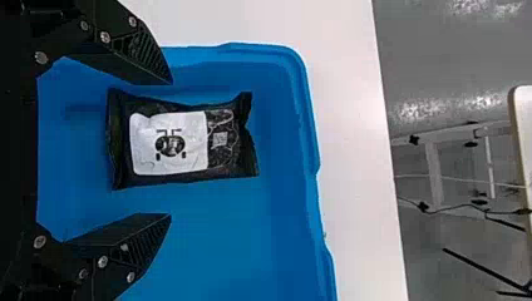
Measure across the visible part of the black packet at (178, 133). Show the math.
Physical size: about 12.1 cm
Endpoints: (107, 140), (244, 128)
Size in pixels = sqrt((244 - 107)^2 + (140 - 128)^2) = 138 px
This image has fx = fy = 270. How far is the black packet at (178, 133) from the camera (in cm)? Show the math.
Distance = focal length * physical size / size in pixels = 270 * 12.1 / 138 = 23.7 cm
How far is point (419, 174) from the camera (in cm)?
156.1
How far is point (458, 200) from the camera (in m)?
1.704
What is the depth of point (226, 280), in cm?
29.3
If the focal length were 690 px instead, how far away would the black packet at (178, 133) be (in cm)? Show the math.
Distance = focal length * physical size / size in pixels = 690 * 12.1 / 138 = 60.5 cm
